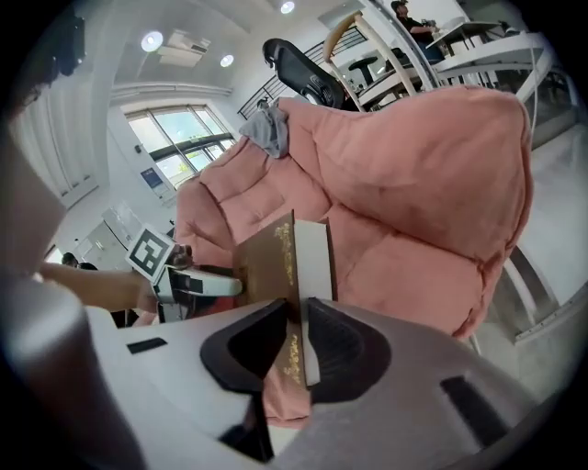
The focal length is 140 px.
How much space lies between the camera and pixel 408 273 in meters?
0.13

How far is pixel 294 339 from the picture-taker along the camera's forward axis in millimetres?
100

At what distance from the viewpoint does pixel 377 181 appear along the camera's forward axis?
0.15 m

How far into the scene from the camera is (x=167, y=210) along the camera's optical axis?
207.6cm

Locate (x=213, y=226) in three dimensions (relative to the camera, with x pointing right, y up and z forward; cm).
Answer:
(-29.1, 1.3, 45.0)

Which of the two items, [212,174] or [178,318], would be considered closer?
[178,318]

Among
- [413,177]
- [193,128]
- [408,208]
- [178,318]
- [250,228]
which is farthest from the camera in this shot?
[193,128]

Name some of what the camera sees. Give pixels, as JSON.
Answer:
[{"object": "thin book", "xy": [275, 257]}]

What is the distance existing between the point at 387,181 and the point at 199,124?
606.4 cm

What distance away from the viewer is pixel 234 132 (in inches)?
176.49

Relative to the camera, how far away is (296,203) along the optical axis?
43.8 cm

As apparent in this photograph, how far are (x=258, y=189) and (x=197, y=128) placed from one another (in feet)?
17.61

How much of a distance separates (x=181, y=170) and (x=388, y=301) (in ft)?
14.18

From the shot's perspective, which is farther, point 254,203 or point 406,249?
point 254,203

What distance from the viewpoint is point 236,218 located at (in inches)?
19.13

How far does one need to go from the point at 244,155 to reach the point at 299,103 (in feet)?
0.89

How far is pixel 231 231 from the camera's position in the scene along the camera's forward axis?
1.559 feet

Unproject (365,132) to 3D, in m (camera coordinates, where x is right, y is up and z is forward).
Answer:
(0.101, 0.141, 0.164)
